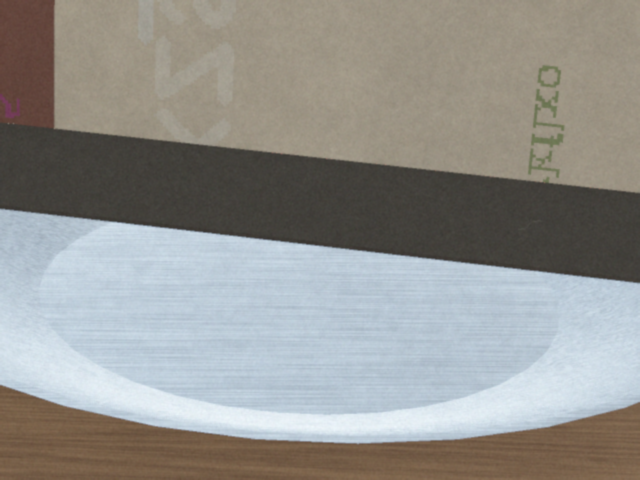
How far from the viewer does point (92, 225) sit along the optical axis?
534 mm

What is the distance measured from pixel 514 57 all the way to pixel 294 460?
223 millimetres

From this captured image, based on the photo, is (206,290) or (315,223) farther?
(206,290)

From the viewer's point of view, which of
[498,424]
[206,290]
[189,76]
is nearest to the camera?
[189,76]

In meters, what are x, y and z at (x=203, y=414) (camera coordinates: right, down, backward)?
(-0.026, 0.039, -0.425)

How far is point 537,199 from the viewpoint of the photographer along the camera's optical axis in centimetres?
22.3

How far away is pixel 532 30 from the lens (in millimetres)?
215

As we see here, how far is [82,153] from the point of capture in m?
0.23

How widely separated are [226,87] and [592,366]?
0.822ft

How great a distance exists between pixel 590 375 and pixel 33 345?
0.436ft

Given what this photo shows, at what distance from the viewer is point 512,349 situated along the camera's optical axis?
0.48 meters

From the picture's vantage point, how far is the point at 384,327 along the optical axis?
1.589ft

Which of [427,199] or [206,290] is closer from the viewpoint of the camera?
[427,199]

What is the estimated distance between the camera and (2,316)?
0.47 metres

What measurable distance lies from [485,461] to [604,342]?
59 mm

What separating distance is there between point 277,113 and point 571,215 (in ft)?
0.12

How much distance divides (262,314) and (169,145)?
261 mm

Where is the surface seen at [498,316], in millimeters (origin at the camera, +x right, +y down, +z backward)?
(46, 20, -494)

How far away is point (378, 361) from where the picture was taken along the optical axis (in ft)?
1.53

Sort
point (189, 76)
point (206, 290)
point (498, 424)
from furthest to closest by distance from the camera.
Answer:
1. point (206, 290)
2. point (498, 424)
3. point (189, 76)

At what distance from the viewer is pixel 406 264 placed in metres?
0.52

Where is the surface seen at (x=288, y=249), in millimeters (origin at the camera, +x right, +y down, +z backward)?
(-9, 3, -528)
